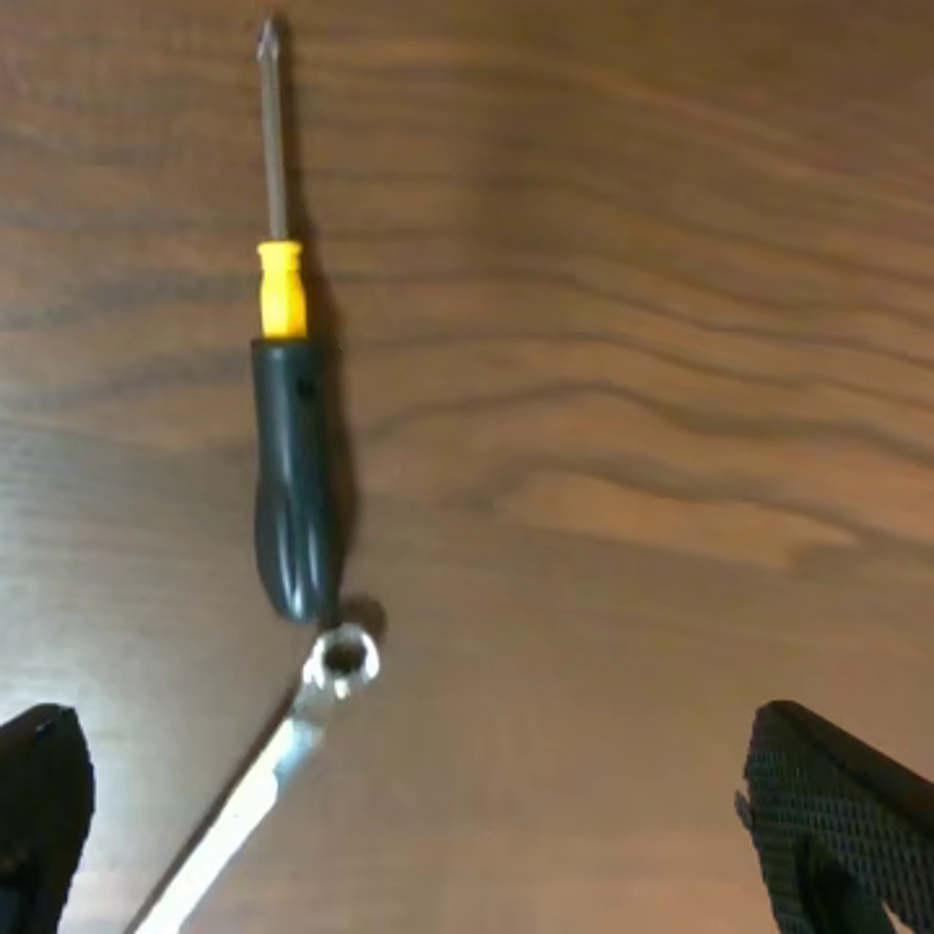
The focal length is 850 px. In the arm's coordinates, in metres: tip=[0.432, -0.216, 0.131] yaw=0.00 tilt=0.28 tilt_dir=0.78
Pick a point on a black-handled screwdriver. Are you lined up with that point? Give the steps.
Black-handled screwdriver: at (297, 559)
Where the gripper would land: (303, 488)
Offset right in the picture ~ -0.002 m
Offset up in the picture ~ -0.019 m
Picture right, in the arm's axes = (cos(yaw), sin(yaw)) = (cos(0.00), sin(0.00)) = (1.000, 0.000)
Picture up, in the arm's axes = (-sin(yaw), cos(yaw)) = (0.000, 1.000)
Move = offset right * picture right + offset up * picture up = -0.002 * (1.000, 0.000) + (-0.019) * (0.000, 1.000) = (-0.002, -0.019) m
New position = tip + move = (0.432, -0.216) + (-0.002, -0.019) = (0.430, -0.235) m
Distance to move = sqrt((-0.002)**2 + (-0.019)**2) = 0.019 m
Lined up (within 0.02 m)? 0.019 < 0.02, so yes
